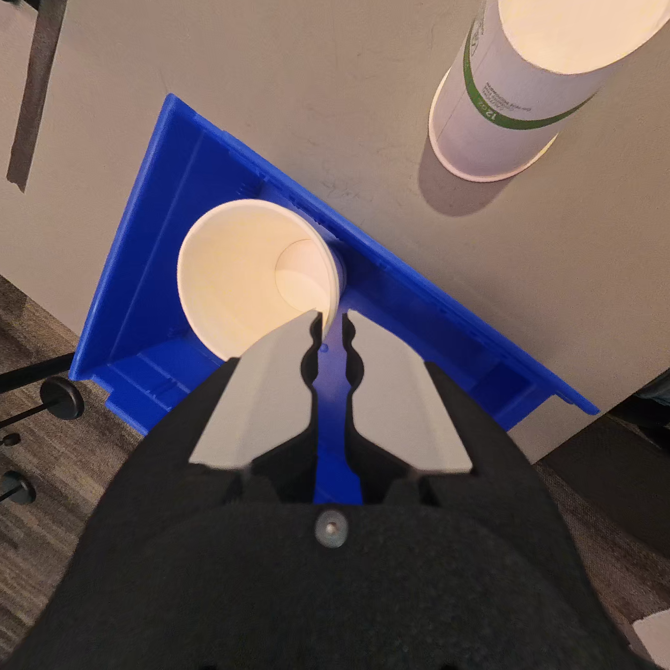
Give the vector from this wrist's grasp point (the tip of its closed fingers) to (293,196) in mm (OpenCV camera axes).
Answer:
(-24, -72, 22)

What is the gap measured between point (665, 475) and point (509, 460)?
39.1 cm

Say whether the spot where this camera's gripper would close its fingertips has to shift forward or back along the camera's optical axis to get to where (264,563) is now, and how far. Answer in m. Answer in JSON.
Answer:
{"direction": "back", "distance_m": 0.099}

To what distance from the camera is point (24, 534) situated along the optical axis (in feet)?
6.31

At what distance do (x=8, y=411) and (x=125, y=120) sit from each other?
7.330 feet

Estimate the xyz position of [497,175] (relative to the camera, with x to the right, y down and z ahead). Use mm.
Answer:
(121, -119, 208)

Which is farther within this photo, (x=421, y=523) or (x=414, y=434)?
(x=414, y=434)

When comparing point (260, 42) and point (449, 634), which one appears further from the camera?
point (260, 42)

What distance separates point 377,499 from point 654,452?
28.7 cm

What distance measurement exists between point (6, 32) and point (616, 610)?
2.18 metres

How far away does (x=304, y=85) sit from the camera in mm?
222

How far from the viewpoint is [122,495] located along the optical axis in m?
0.06

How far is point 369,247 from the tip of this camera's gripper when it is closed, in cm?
4.2

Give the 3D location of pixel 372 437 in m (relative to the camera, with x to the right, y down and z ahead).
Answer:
(0.009, 0.025, 0.069)

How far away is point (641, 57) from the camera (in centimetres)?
17.9

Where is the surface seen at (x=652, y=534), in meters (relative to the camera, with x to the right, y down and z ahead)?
(0.348, 0.220, 0.309)

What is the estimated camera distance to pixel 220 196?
0.22 meters

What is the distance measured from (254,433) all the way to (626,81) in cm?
30.5

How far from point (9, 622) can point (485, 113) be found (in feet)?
14.19

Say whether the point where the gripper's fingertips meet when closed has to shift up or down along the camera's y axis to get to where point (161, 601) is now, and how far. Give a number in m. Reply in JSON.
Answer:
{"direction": "down", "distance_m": 0.049}

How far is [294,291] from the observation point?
0.597ft

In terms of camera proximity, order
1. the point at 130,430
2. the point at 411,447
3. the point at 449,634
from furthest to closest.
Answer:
1. the point at 130,430
2. the point at 411,447
3. the point at 449,634

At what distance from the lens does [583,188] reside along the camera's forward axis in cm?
20.3

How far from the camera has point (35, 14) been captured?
249 millimetres

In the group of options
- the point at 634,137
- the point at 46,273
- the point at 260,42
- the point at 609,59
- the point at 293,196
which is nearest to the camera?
the point at 609,59

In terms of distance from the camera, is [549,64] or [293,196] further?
[293,196]

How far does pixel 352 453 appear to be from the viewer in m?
0.07
